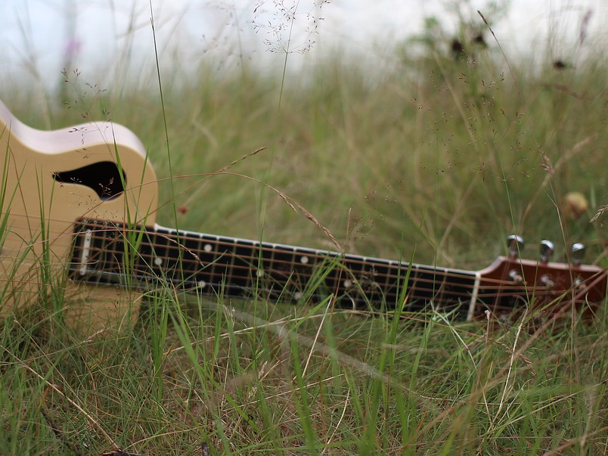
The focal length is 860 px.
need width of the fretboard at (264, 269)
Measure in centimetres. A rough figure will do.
6 cm, roughly.
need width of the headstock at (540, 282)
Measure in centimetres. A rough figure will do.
8 cm, roughly.
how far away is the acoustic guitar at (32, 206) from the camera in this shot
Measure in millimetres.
It's 971 mm away.
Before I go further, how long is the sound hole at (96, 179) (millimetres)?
Roughly 82 mm.
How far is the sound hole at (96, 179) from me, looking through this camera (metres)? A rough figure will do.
The camera is 1.01 m from the sound hole at (96, 179).
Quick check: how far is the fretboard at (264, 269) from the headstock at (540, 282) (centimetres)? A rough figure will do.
About 34 cm.
